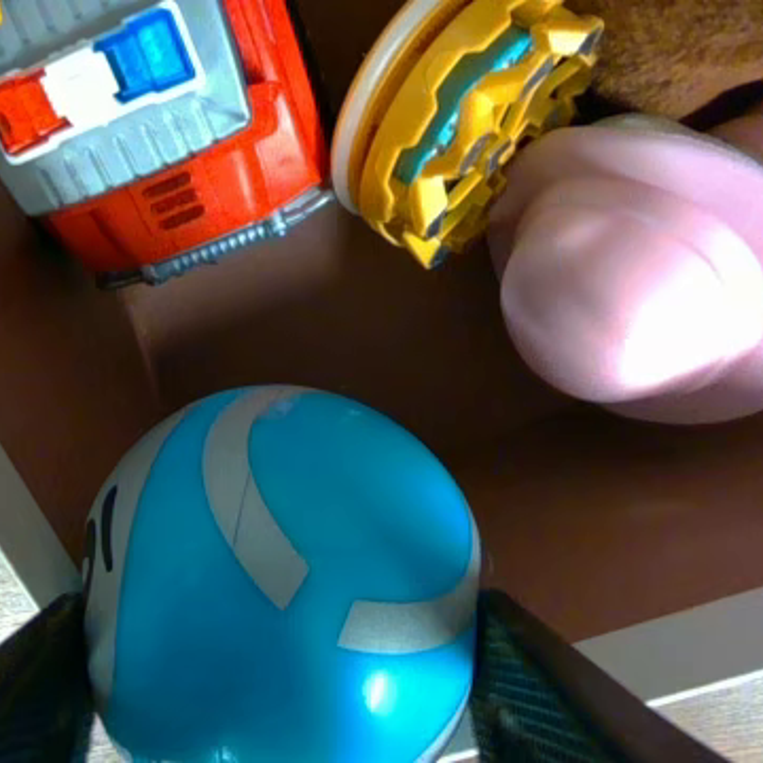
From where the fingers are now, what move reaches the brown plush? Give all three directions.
63 millimeters to the right, 72 millimeters up, 48 millimeters forward
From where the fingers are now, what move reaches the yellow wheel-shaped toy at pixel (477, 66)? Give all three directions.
31 millimeters to the right, 69 millimeters up, 51 millimeters forward
